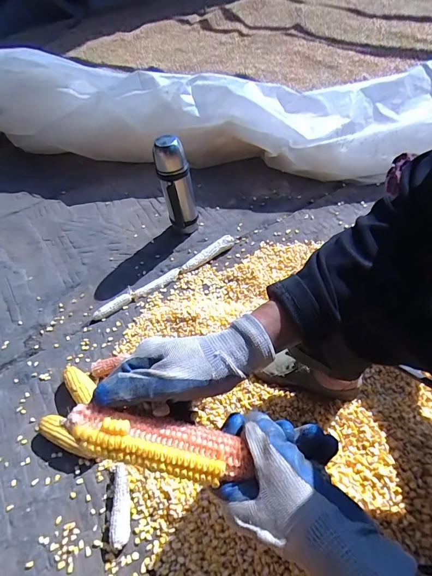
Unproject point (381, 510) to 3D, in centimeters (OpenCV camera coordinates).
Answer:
(26.2, 35.2, 52.6)

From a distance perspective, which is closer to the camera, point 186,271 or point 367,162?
point 186,271

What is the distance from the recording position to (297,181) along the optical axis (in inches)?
49.93

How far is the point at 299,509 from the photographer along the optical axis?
0.645 ft

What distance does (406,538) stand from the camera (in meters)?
0.506

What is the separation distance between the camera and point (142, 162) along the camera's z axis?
4.827 feet

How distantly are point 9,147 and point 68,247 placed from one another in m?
0.735

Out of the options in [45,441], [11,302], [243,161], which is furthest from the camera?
[243,161]

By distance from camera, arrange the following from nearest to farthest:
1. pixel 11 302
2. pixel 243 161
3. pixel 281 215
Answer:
1. pixel 11 302
2. pixel 281 215
3. pixel 243 161

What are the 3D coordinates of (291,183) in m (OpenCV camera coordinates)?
(0.286, -0.400, 1.265)

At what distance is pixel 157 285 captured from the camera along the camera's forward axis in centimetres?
100.8

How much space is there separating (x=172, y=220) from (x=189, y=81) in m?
0.593

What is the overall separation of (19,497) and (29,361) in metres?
0.323

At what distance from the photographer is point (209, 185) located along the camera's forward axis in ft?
4.196

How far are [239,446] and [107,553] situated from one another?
557mm

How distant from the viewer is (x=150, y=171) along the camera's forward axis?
137.6cm

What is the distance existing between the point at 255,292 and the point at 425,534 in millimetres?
590

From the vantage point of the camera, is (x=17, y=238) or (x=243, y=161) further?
(x=243, y=161)

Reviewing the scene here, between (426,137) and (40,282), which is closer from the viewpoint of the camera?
(40,282)

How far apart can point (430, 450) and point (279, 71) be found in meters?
2.116

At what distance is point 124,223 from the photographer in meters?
1.189

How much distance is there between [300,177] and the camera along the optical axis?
1280 millimetres

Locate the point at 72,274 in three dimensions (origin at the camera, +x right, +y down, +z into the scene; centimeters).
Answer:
(-46.2, -4.3, 106.7)
